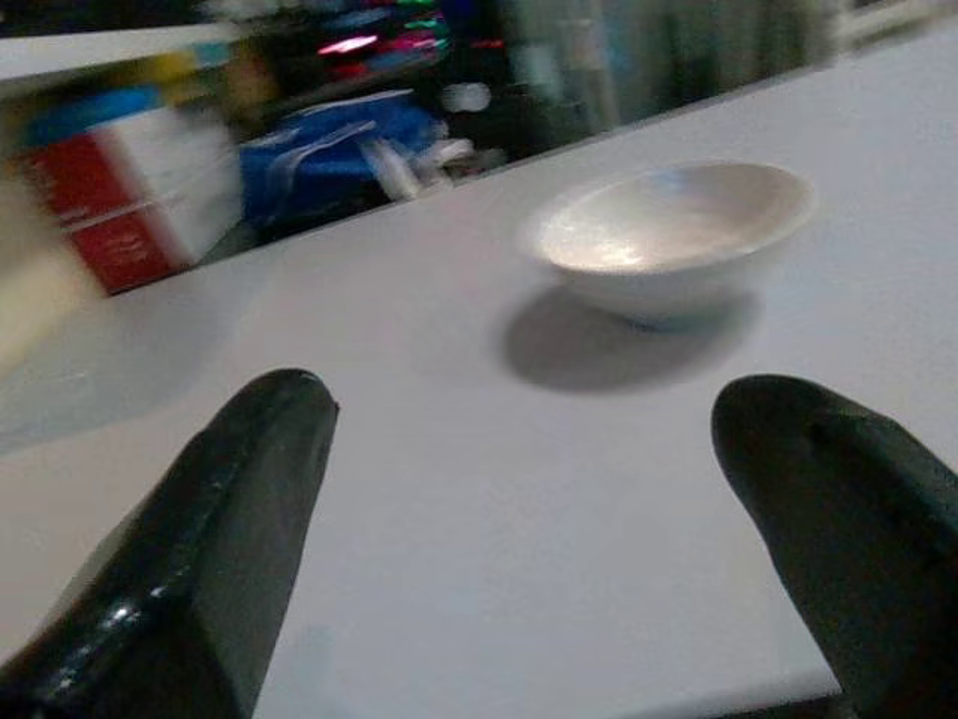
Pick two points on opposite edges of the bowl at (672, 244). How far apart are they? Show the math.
Physical span ≈ 12.4 cm
Edges: (557, 270), (810, 213)
Apparent span = √((810 − 557)² + (270 − 213)²) = 259 px
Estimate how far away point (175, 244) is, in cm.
84.3
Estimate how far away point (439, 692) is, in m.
0.201
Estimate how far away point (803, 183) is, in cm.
31.3
